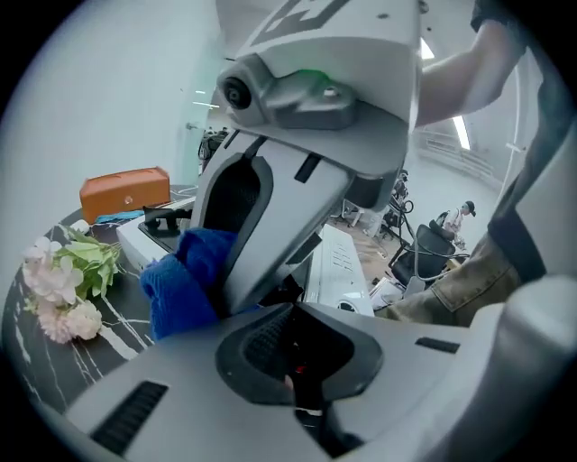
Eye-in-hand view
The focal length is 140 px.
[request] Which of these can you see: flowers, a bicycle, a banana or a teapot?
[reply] Flowers
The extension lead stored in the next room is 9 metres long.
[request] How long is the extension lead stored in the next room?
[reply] The extension lead is 9 metres long.
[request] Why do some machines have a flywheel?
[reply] A flywheel stores rotational energy and helps keep the machine's speed steady.
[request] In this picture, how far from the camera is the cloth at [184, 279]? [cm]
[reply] 6.2 cm
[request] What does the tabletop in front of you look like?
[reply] It is a dark tabletop with white marble-like veins.
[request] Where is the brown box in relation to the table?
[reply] The brown box is on the table, towards the back.
